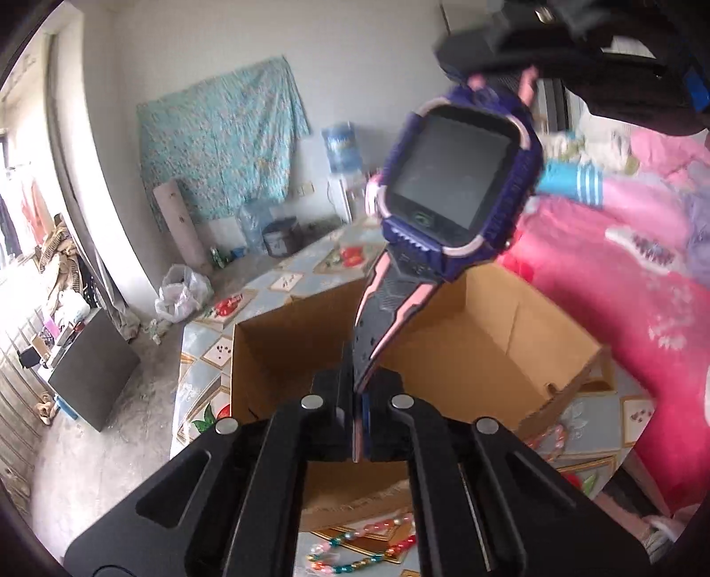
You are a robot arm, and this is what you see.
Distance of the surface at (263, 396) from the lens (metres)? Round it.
0.27 metres
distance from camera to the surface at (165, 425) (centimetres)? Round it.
80 centimetres
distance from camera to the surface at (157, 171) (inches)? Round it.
60 inches
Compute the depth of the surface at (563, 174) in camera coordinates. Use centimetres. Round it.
52 centimetres
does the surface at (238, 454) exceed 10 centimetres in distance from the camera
no
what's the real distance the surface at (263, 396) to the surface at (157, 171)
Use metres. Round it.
2.12 metres
